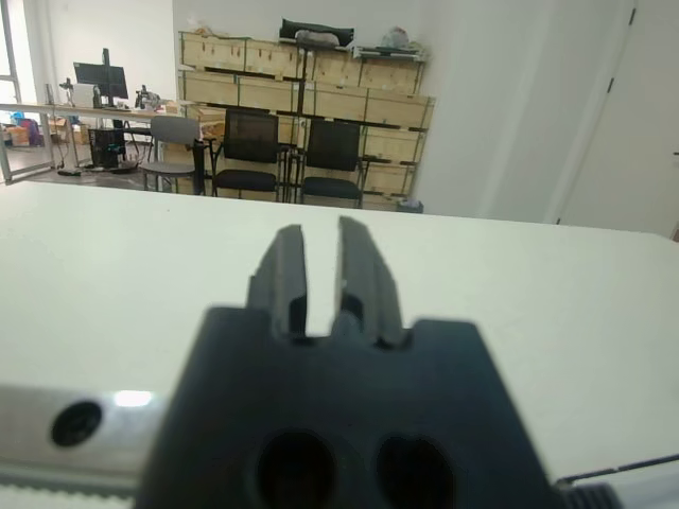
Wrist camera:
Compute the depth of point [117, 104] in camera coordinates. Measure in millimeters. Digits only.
2776
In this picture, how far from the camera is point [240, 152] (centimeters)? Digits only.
231.8
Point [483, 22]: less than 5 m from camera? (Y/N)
Y
